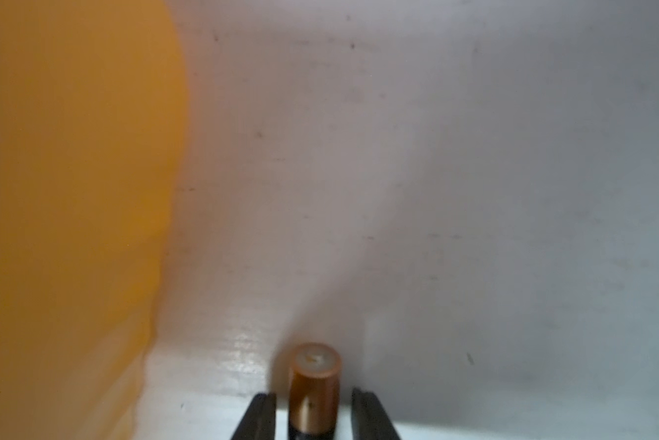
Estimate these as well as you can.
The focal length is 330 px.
Question: Estimate the distance from the fingertips to the battery at pixel (312, 420). Report lengths in centimeters. Roughly is fine. Don't use digits.
Answer: one centimetre

